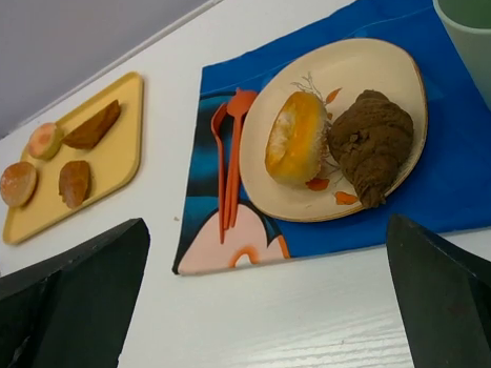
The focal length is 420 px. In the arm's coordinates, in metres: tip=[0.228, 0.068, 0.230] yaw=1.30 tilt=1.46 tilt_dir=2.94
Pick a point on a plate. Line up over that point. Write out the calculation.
Plate: at (343, 68)
Spot straight below the gripper: (426, 329)
Gap right in the picture ≈ -0.029 m
Gap up in the picture ≈ 0.259 m
Picture right, in the arm's axes = (cos(yaw), sin(yaw)) = (cos(1.30), sin(1.30)) = (0.267, 0.964)
Picture up, in the arm's axes = (-sin(yaw), cos(yaw)) = (-0.964, 0.267)
Move = gap right × picture right + gap up × picture up = -0.029 × (0.267, 0.964) + 0.259 × (-0.964, 0.267) = (-0.257, 0.041) m
New position = tip + move = (0.228, 0.068) + (-0.257, 0.041) = (-0.029, 0.109) m
Distance to move = √((-0.257)² + 0.041²) = 0.260 m
Lined up before the move (within 0.02 m)? 0.260 ≥ 0.02, so no
